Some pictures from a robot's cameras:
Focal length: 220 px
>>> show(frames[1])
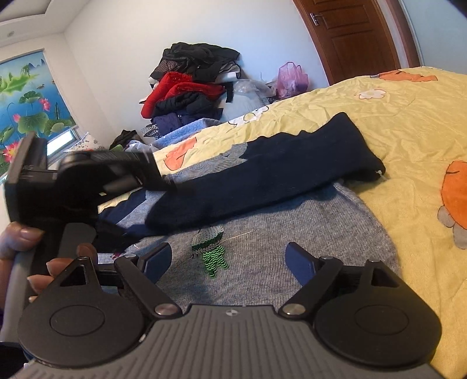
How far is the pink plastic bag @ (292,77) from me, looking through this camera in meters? ~1.63 metres
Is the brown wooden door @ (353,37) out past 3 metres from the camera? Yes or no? No
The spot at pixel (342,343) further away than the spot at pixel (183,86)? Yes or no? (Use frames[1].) No
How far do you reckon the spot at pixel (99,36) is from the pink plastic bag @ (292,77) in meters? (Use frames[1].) ~2.41 metres
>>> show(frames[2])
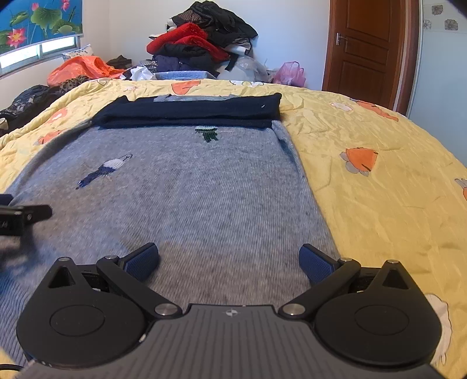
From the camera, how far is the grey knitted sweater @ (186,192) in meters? ~0.20 metres
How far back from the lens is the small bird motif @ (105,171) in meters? ~0.23 metres
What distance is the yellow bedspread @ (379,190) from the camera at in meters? ~0.21 metres
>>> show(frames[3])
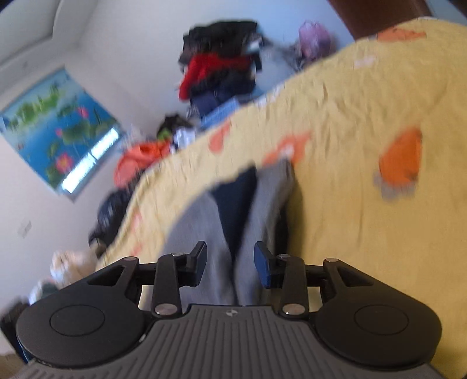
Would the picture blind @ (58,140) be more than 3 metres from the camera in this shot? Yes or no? No
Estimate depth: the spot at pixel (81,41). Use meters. ~2.04 metres
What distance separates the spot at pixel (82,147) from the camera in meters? ~2.06 metres
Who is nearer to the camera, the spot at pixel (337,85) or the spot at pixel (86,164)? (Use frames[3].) The spot at pixel (337,85)
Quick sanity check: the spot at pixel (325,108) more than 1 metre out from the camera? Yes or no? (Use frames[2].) No
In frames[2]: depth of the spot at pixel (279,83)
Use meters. ~1.82 metres
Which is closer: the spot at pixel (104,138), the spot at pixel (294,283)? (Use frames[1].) The spot at pixel (294,283)
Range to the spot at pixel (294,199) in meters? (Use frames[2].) ~0.19 metres
